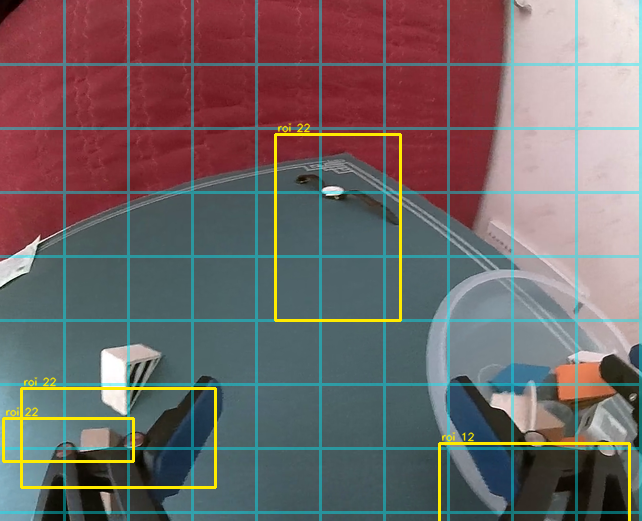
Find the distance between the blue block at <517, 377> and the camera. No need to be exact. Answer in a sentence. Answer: By my estimate, the blue block at <517, 377> is 152 millimetres from the camera.
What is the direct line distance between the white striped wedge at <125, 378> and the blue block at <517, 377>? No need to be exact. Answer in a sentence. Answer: The distance from the white striped wedge at <125, 378> to the blue block at <517, 377> is 266 millimetres.
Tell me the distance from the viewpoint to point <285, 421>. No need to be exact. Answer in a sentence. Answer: The estimated depth of point <285, 421> from the camera is 153 millimetres.
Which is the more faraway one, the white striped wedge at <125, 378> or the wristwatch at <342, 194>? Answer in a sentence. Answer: For the white striped wedge at <125, 378> versus the wristwatch at <342, 194>, the deeper object is the wristwatch.
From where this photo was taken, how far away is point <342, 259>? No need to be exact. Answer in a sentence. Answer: Looking through the camera, point <342, 259> is about 280 millimetres away.
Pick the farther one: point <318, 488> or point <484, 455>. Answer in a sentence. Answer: Looking at point <318, 488> and point <484, 455>, the one further back is point <318, 488>.
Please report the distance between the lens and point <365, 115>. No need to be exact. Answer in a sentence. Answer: The distance between the lens and point <365, 115> is 533 millimetres.
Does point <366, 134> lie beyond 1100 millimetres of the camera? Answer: No
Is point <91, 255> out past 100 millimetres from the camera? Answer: Yes
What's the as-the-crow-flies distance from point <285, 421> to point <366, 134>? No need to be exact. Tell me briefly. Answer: Straight-line distance, point <285, 421> to point <366, 134>: 554 millimetres.
